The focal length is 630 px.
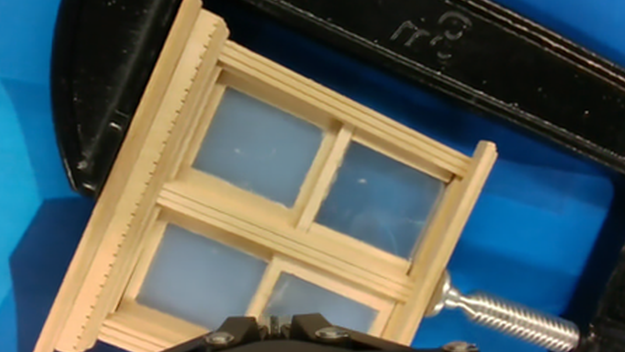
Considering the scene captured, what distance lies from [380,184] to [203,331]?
0.339 feet

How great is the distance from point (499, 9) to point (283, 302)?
0.160 metres

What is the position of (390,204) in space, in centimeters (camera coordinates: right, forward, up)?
(3.5, 28.9, -1.3)

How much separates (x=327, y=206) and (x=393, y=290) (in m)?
0.047

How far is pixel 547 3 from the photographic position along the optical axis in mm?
287

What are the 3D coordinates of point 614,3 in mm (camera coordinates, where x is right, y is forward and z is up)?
(136, 292, 78)

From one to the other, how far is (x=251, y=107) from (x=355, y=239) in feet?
0.247

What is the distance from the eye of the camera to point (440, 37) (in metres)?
0.273

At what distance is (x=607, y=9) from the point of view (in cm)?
29.2

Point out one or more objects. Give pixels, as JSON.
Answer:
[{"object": "pale wooden four-pane sliding window", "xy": [269, 215]}]

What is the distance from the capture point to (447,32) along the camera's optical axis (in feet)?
0.896

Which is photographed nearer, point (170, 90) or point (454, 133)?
point (170, 90)

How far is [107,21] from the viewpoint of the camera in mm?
245

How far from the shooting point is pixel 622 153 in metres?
0.294

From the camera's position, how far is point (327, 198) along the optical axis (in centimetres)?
28.4

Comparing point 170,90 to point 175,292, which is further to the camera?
point 175,292

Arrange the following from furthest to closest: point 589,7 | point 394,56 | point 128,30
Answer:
point 589,7 > point 394,56 > point 128,30

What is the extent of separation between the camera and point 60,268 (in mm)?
272
